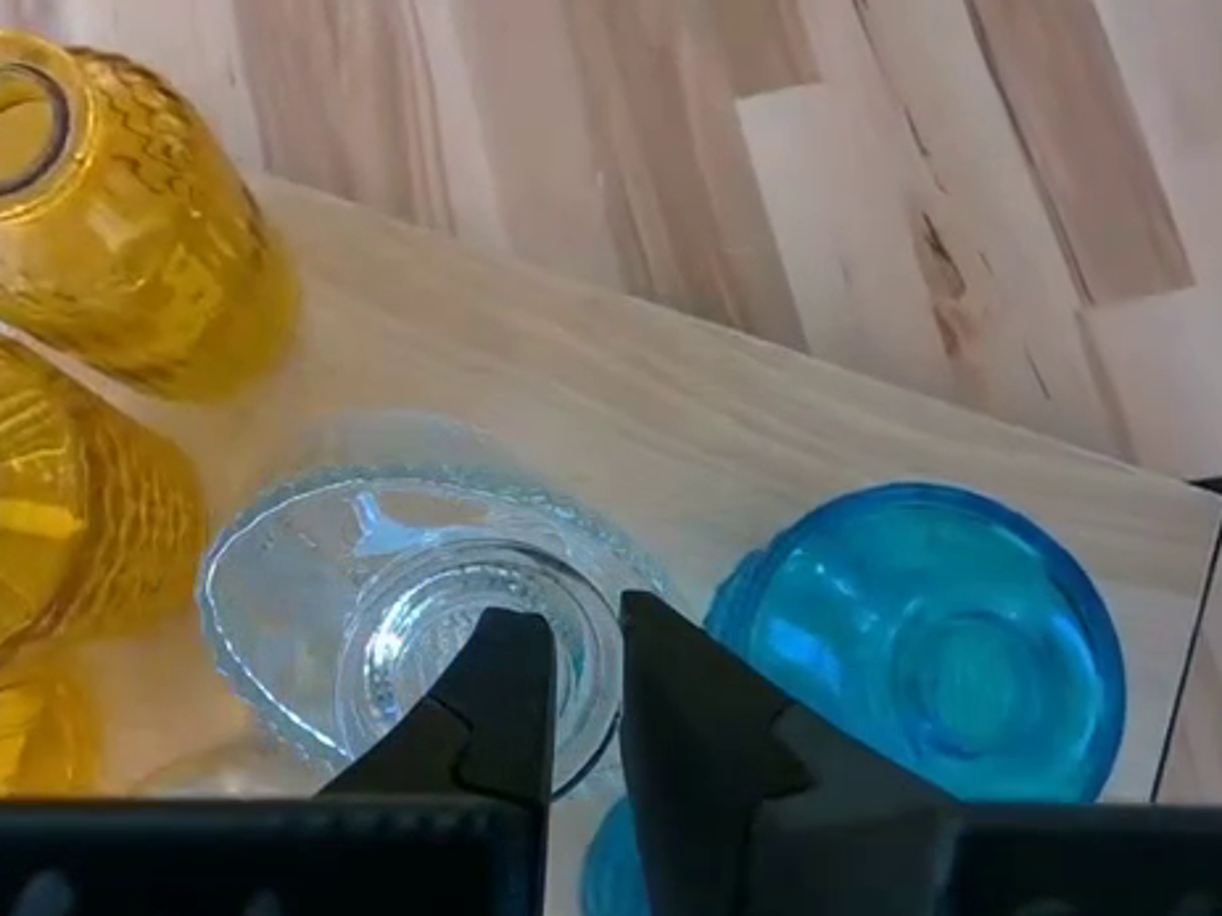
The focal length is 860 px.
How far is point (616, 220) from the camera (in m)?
0.292
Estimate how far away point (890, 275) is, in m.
0.287
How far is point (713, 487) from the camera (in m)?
0.234
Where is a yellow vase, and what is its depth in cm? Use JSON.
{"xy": [96, 228], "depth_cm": 15.7}
